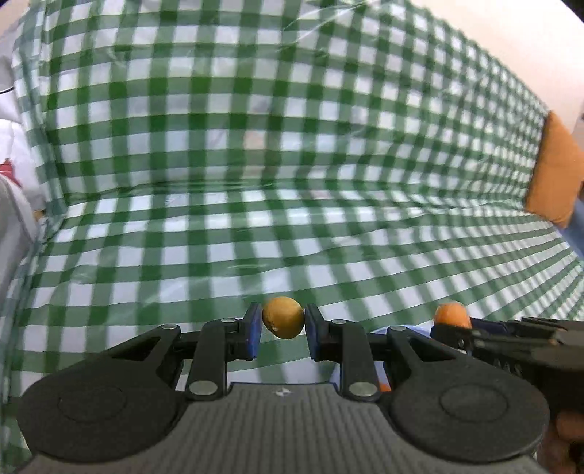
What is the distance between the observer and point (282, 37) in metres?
0.321

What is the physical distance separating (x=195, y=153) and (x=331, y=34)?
296 mm

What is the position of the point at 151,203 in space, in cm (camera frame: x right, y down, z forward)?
(-21.3, -6.3, 39.0)

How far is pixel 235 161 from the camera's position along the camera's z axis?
0.419 metres

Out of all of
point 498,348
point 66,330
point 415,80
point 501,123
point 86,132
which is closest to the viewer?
point 498,348

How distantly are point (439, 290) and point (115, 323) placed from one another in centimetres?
44.3

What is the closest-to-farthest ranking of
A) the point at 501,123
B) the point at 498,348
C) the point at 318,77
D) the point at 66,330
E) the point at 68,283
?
1. the point at 498,348
2. the point at 66,330
3. the point at 68,283
4. the point at 318,77
5. the point at 501,123

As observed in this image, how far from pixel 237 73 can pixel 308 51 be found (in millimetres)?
118

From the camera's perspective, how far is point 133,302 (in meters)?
0.268

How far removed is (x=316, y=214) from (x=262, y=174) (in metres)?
0.113

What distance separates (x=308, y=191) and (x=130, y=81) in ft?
1.156

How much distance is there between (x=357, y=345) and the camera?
8.3 cm

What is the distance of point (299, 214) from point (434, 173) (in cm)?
37.6

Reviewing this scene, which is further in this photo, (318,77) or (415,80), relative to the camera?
(415,80)

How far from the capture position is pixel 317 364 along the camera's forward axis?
26.9 centimetres

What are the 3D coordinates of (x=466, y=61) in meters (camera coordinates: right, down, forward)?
(0.422, -0.426, 0.416)

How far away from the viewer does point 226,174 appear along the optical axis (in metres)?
0.426

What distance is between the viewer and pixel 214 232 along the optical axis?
37.2cm

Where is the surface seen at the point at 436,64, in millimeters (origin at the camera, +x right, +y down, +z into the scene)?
(314, -374, 408)

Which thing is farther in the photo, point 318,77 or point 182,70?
point 318,77

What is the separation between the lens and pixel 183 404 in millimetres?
53

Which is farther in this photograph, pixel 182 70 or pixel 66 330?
pixel 182 70

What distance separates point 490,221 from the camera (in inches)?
22.41
